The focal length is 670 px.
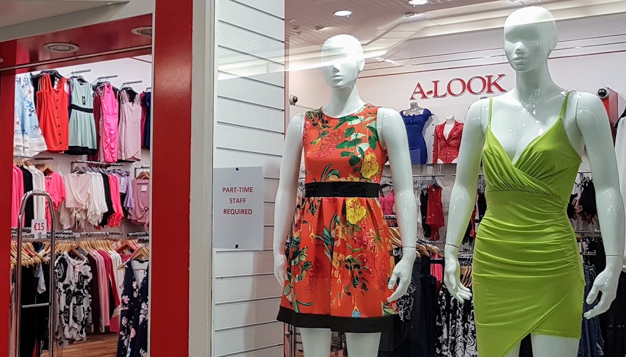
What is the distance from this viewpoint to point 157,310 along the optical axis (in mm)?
3074

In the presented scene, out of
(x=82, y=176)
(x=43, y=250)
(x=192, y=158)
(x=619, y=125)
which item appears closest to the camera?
(x=619, y=125)

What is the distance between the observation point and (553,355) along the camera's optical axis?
6.86 feet

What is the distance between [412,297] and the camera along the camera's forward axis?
2.49 metres

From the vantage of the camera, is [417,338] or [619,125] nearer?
[619,125]

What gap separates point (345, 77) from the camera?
2566 mm

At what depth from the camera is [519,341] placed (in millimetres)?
2162

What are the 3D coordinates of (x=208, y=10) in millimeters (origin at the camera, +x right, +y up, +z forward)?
(-463, 747, 2984)

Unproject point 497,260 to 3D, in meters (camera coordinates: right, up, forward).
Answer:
(0.60, -0.27, 2.17)

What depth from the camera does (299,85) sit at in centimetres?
280

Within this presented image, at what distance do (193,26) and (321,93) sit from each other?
0.76m

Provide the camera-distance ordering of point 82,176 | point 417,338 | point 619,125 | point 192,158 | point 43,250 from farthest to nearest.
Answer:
point 82,176 > point 43,250 > point 192,158 > point 417,338 > point 619,125

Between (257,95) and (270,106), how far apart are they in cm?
11

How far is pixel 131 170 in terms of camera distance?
7602 millimetres

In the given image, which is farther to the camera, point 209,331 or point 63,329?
point 63,329

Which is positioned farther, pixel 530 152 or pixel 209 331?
pixel 209 331

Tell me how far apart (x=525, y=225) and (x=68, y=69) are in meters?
6.00

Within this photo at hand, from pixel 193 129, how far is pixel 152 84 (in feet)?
1.11

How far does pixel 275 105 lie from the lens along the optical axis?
2.89 m

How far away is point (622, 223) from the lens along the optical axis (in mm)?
2039

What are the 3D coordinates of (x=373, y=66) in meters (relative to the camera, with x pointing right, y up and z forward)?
(0.23, 0.43, 2.55)

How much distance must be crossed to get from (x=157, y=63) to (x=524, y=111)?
1.74 metres

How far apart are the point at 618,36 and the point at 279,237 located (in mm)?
1421
